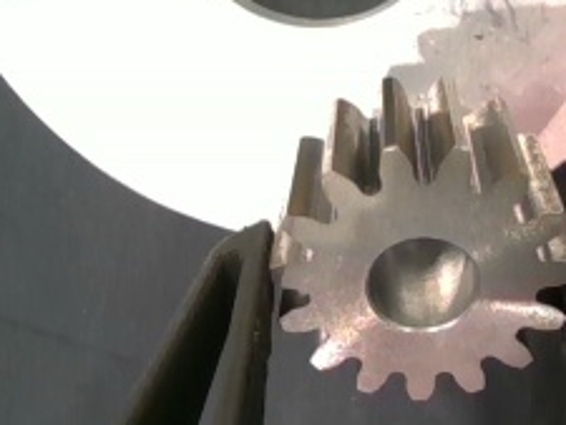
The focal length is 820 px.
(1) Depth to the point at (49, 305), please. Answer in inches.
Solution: 7.5 in.
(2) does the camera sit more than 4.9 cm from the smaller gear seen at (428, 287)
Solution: Yep.
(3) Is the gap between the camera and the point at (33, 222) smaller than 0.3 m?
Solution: Yep.
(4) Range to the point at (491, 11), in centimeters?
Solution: 14.4 cm.
